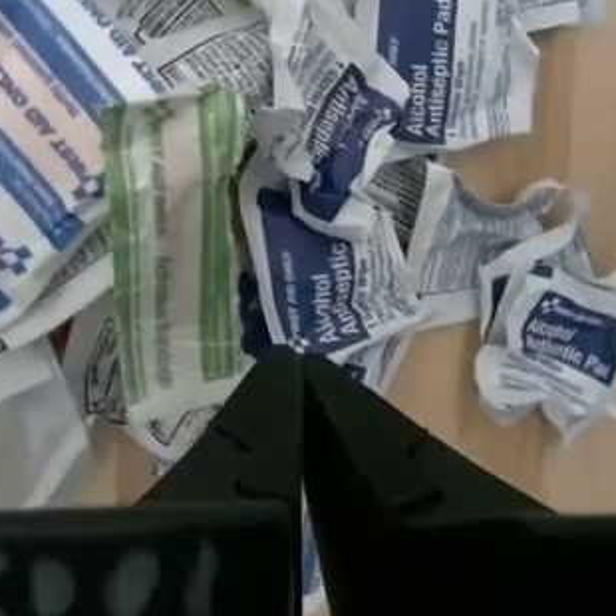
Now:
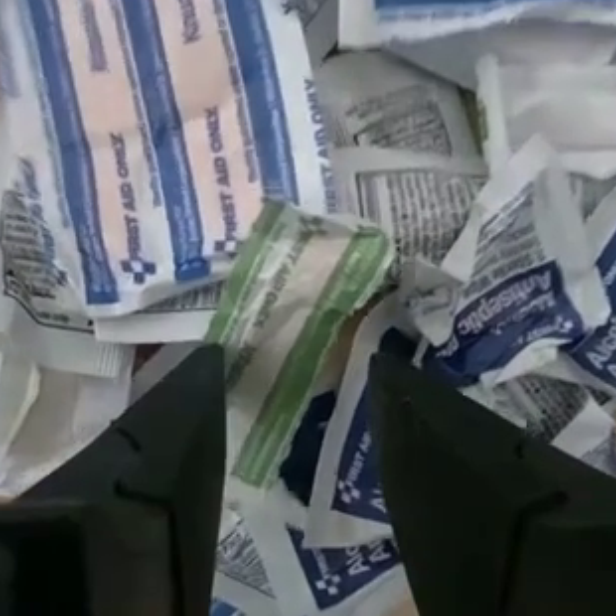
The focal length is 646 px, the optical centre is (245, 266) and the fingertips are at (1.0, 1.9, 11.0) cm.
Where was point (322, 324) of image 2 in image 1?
[217, 197]
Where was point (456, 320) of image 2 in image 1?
[309, 152]
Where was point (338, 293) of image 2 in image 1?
[216, 159]
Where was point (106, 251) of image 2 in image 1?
out of view
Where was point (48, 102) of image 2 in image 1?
out of view
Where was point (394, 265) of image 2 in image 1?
[247, 113]
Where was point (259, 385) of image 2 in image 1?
[187, 290]
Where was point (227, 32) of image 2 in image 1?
out of view
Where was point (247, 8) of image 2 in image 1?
out of view
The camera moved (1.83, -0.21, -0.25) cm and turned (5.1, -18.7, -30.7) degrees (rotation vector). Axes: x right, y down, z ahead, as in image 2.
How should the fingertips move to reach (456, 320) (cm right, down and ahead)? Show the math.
Match in image 1: (309, 152)
Lens distortion: small
With the camera's turn undone = (309, 152) rotated by (-5.1, 18.7, 30.7) degrees = (566, 312)
Shift in x = 566 - 456 = 110 px
Pixels from centre = 566 - 245 = 321 px
Depth = (focal length * move right - pixels from centre * move ahead) / shift = (646 * 1.83 - 321 * (-0.25)) / 110 = (1182.18 - (-80.25)) / 110 = 1262.43 / 110 = 11.5 cm
Right of the camera = (x - centre x) * depth / focal length = (456 - 245) * 11.5 / 646 = 3.8 cm
Down from the camera = (y - centre y) * depth / focal length = (320 - 266) * 11.5 / 646 = 1.0 cm
Offset = (right, down, depth) - fingertips = (3.8, 1.0, 11.5) - (1.0, 1.9, 11.0) = (2.8, -0.9, 0.5) cm
If I closed now, would that point be between the fingertips? maybe
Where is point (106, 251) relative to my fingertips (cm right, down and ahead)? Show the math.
Match in image 1: out of view, so can't triangulate
Estimated depth ~ 11.4 cm
Right of the camera = (x - centre x) * depth / focal length = (106 - 245) * 11.4 / 646 = -2.5 cm
Down from the camera = (y - centre y) * depth / focal length = (251 - 266) * 11.4 / 646 = -0.3 cm
Offset = (right, down, depth) - fingertips = (-2.5, -0.3, 11.4) - (1.0, 1.9, 11.0) = (-3.5, -2.2, 0.4) cm
If I closed now, would that point be between the fingertips? no
